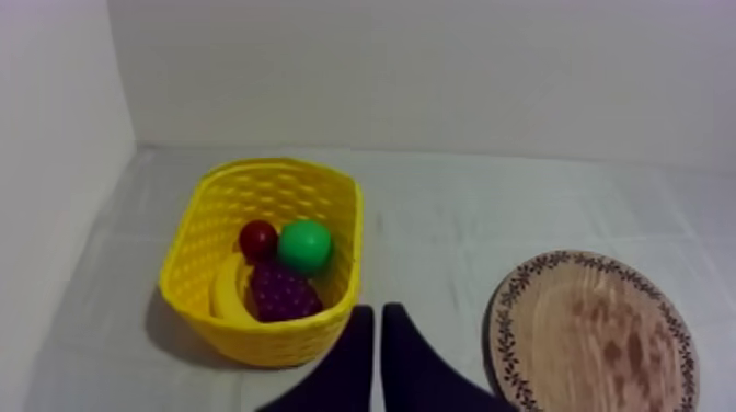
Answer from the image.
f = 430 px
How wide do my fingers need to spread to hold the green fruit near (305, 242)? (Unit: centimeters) 5.8 centimeters
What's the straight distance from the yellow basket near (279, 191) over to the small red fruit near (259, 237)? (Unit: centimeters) 6.6 centimeters
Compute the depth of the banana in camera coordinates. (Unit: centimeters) 44.7 centimeters
